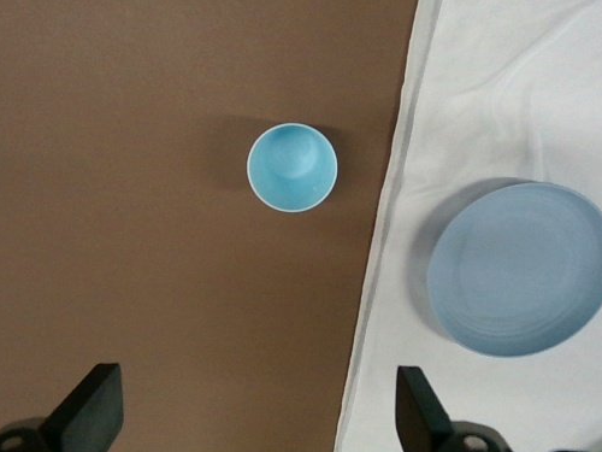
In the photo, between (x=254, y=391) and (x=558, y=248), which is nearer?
(x=558, y=248)

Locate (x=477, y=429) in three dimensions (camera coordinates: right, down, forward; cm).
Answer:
(4.5, 5.2, 12.1)

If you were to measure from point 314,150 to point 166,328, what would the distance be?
0.856ft

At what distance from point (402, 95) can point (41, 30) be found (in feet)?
1.150

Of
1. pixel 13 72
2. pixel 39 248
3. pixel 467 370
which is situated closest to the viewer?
pixel 13 72

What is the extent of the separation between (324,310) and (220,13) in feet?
1.062

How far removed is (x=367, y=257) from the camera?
0.507 m

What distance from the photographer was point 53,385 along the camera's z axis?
1.784 ft

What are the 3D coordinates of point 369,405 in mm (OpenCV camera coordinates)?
(81, 214, 563)

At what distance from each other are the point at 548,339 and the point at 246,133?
0.398m

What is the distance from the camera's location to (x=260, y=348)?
1.763 ft

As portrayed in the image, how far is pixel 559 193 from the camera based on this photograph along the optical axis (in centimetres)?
47.8

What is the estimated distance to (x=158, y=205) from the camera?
1.585 ft

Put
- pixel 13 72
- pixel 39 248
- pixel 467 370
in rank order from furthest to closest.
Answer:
1. pixel 467 370
2. pixel 39 248
3. pixel 13 72

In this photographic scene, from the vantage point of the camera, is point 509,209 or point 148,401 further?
point 148,401

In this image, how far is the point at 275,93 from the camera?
0.453 metres

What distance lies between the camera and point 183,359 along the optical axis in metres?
0.539

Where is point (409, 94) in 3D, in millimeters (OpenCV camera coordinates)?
(106, -129, 456)

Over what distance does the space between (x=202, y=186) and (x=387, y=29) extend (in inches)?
9.31

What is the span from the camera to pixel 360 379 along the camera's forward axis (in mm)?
552

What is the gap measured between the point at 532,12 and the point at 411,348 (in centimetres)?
36.8

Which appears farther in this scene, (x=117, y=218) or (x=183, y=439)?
(x=183, y=439)

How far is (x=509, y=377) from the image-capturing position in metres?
0.556
